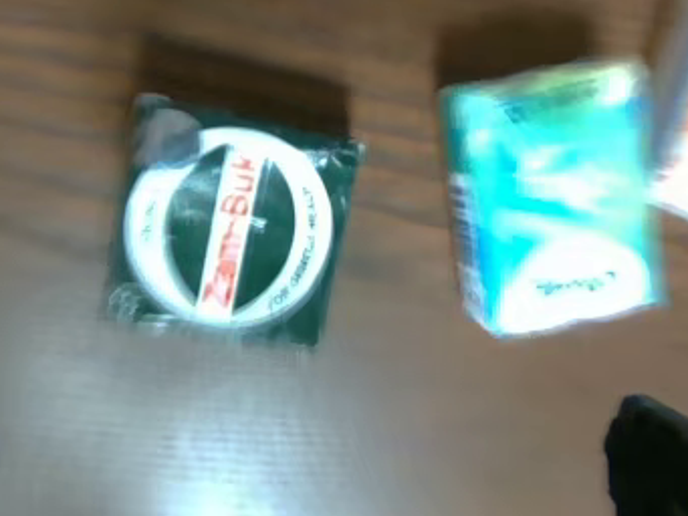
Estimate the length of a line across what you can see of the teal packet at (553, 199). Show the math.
Actual size ≈ 7.4 cm
Endpoints: (539, 71), (567, 324)
Apparent size = √((567 - 539)² + (324 - 71)²) = 255 px
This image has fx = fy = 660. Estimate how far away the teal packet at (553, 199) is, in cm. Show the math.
Distance from the camera = focal length · actual size / apparent size = 660 · 7.4 / 255 = 19.2 cm
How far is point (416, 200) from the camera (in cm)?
21.2
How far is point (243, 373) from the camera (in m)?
0.21
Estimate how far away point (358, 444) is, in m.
0.22
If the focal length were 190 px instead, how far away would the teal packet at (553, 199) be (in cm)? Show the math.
Distance from the camera = focal length · actual size / apparent size = 190 · 7.4 / 255 = 5.5 cm
